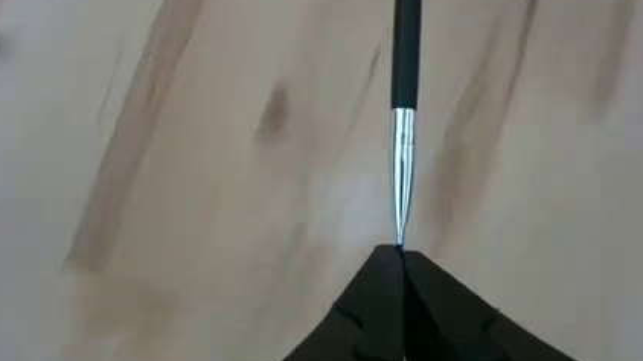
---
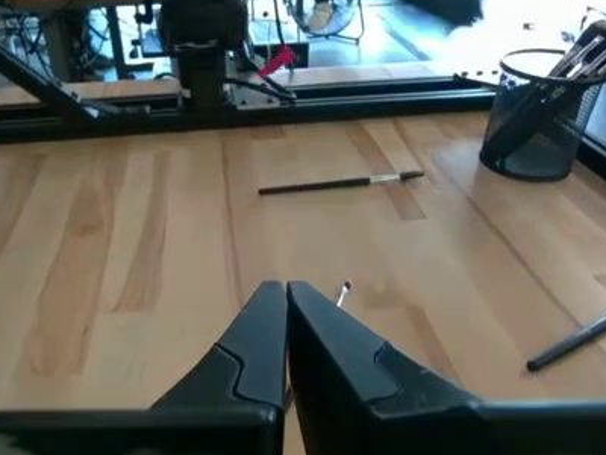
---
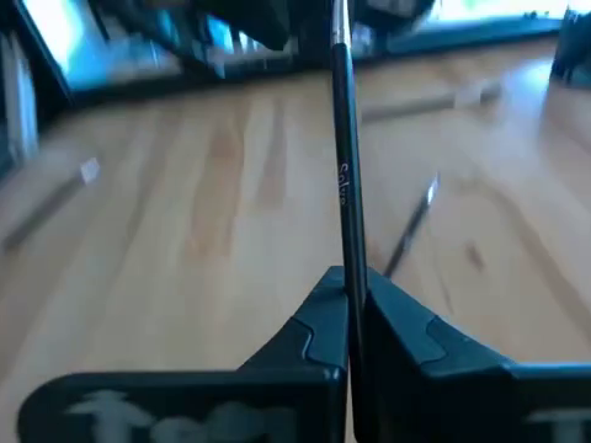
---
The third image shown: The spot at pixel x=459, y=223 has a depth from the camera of 294 millimeters.
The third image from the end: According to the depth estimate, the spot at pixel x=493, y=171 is 175 millimeters from the camera.
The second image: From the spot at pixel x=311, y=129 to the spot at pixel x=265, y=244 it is 220 millimeters.
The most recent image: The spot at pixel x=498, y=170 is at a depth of 333 millimeters.
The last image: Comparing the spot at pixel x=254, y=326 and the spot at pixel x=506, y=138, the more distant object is the spot at pixel x=506, y=138.
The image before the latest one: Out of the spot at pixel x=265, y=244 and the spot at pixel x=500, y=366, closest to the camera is the spot at pixel x=500, y=366.
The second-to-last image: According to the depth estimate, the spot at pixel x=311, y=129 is 572 millimeters from the camera.
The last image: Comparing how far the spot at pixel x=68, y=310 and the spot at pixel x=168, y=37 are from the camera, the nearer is the spot at pixel x=68, y=310.
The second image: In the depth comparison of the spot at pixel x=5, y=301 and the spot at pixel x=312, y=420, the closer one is the spot at pixel x=312, y=420.
